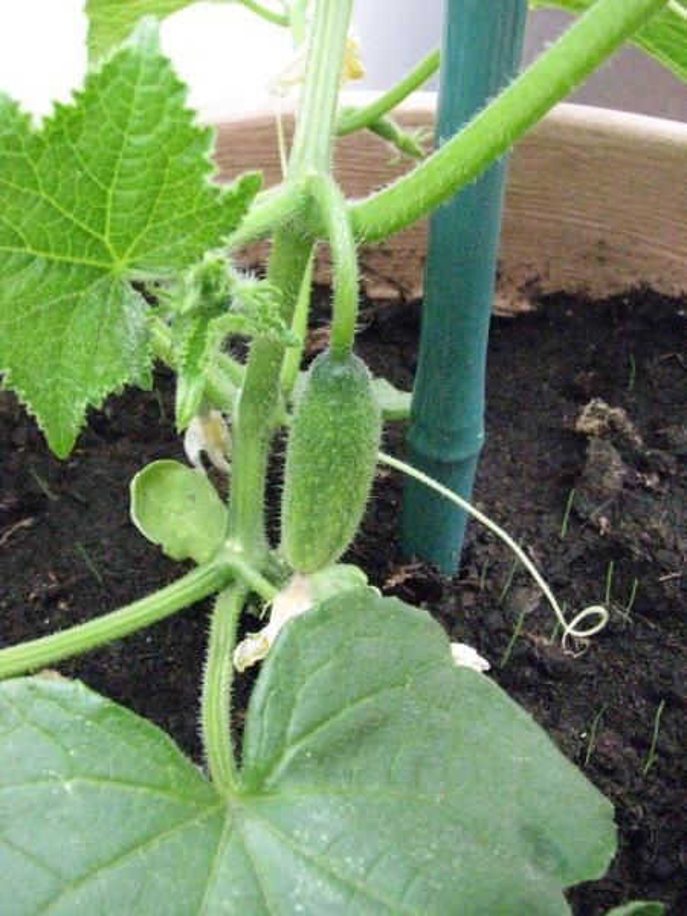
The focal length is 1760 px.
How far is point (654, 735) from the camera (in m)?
0.464
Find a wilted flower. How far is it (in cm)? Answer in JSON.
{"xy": [278, 619], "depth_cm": 40.3}
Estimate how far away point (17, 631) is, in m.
0.487
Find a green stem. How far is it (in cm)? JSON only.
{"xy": [261, 403], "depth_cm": 40.7}
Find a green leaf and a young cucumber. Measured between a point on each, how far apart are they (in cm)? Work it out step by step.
Green leaf: pixel (177, 510), depth ~ 45.4 cm
Young cucumber: pixel (328, 461), depth ~ 38.1 cm
Offset in the image plane ~ 4.2 cm
Depth offset = 45.4 - 38.1 = 7.3 cm
Straight-line distance = sqrt(offset in the image plane**2 + depth offset**2) = sqrt(4.2**2 + 7.3**2) = 8.4 cm
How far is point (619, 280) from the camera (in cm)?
60.6
